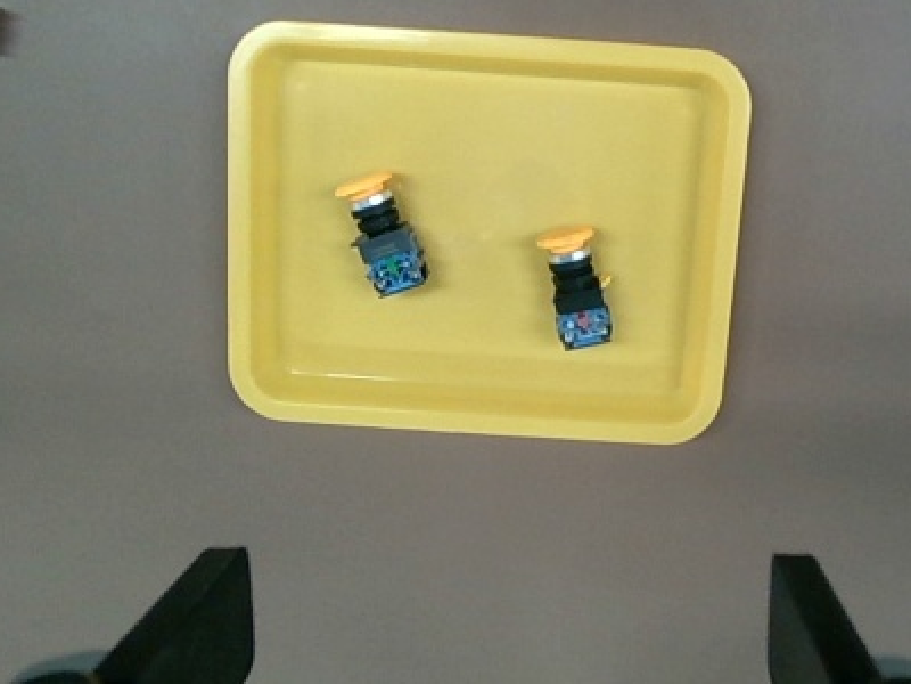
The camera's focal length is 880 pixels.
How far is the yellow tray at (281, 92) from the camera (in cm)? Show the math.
Physical size ≈ 33.7 cm
Opposite edges: (227, 217), (739, 251)
Apparent size = √((739 - 227)² + (251 - 217)²) = 513 px
Distance from the camera = focal length · physical size / apparent size = 880 · 33.7 / 513 = 57.8 cm
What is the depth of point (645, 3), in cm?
58.1
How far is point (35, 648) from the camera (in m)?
0.66
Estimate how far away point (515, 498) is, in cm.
64.1
